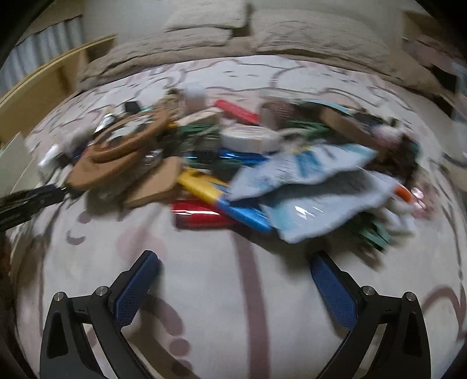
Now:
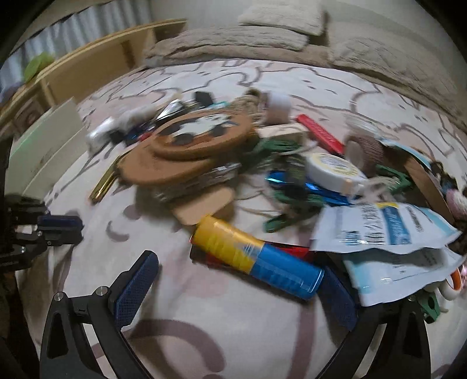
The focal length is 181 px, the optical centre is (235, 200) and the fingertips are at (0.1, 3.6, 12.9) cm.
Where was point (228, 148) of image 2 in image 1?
[149, 138]
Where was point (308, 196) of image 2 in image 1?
[223, 160]
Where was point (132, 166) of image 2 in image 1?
[77, 175]
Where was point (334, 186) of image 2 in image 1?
[247, 147]
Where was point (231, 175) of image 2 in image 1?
[157, 161]
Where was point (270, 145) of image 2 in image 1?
[186, 129]
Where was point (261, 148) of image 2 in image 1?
[180, 134]
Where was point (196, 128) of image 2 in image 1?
[124, 130]
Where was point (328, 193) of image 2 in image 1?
[247, 156]
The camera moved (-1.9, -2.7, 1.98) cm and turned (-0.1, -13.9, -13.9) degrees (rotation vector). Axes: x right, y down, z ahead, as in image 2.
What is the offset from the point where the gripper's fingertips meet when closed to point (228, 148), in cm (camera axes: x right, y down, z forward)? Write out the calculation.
Same point in image 1: (149, 138)
Lens distortion: too large to triangulate
Depth ≈ 12.8 cm
Right of the camera = (x - centre x) × depth / focal length = (228 - 235) × 12.8 / 181 = -0.5 cm
Down from the camera = (y - centre y) × depth / focal length = (148 - 200) × 12.8 / 181 = -3.7 cm
Offset = (right, down, depth) - fingertips = (-0.5, -3.7, 12.8) - (0.1, 3.6, 12.9) = (-0.6, -7.3, -0.1) cm
Between the fingers? no
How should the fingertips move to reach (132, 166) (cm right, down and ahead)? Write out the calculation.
Same point in image 1: (77, 175)
Lens distortion: too large to triangulate
Depth ≈ 13.4 cm
Right of the camera ≈ -8.8 cm
Down from the camera ≈ -2.9 cm
Offset = (right, down, depth) - fingertips = (-8.8, -2.9, 13.4) - (0.1, 3.6, 12.9) = (-8.9, -6.5, 0.5) cm
Between the fingers? no
